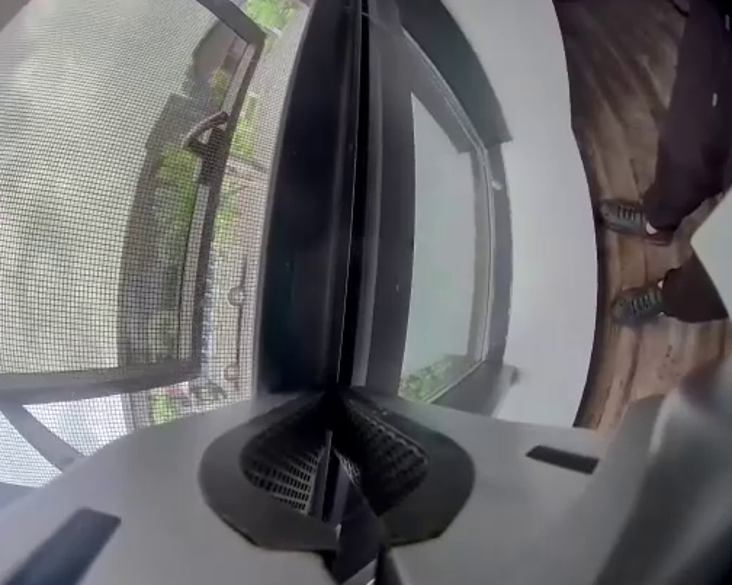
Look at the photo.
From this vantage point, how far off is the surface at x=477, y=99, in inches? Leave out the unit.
21.9
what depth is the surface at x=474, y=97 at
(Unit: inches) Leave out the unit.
21.7
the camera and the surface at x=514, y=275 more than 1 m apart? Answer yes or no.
no
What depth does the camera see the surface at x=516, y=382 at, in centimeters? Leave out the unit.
68.1
